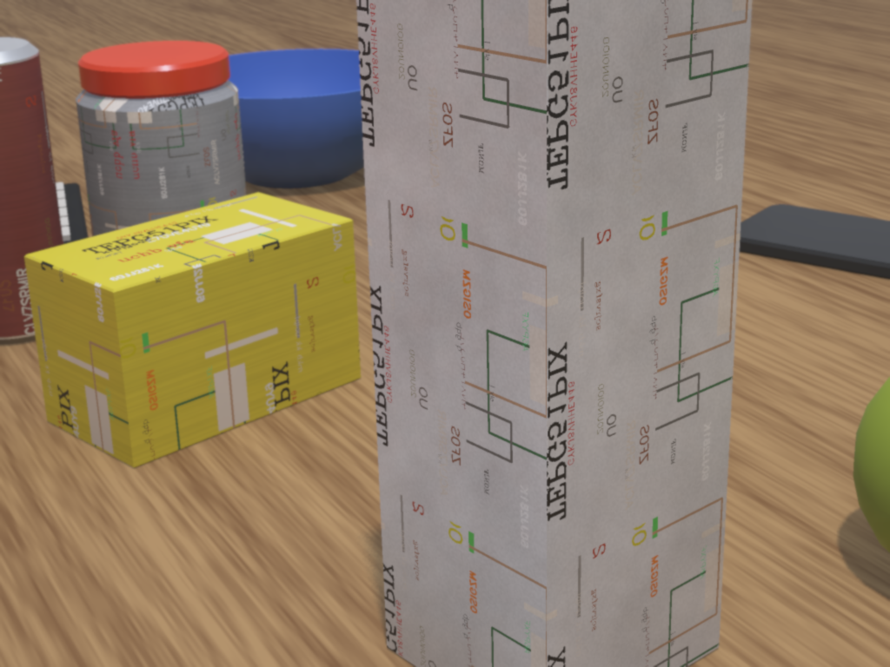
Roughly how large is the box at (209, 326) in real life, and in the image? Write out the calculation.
True size ≈ 13.2 cm
Opposite edges: (40, 371), (356, 287)
Size in pixels = √((356 - 40)² + (371 - 287)²) = 327 px
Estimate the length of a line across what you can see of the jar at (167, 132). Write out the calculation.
True size ≈ 7.7 cm
Opposite edges: (81, 143), (240, 124)
Size in pixels = √((240 - 81)² + (143 - 124)²) = 160 px
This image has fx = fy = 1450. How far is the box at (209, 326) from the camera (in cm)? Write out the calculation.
Distance = focal length · true size / size in pixels = 1450 · 13.2 / 327 = 58.5 cm
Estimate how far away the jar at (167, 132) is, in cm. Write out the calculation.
Distance = focal length · true size / size in pixels = 1450 · 7.7 / 160 = 69.8 cm
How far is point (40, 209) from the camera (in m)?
0.659
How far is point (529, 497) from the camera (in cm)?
36.3
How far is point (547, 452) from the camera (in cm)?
35.4
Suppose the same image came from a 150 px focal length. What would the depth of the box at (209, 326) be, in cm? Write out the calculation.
Distance = focal length · true size / size in pixels = 150 · 13.2 / 327 = 6.1 cm
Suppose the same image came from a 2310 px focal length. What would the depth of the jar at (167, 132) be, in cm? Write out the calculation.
Distance = focal length · true size / size in pixels = 2310 · 7.7 / 160 = 111.2 cm
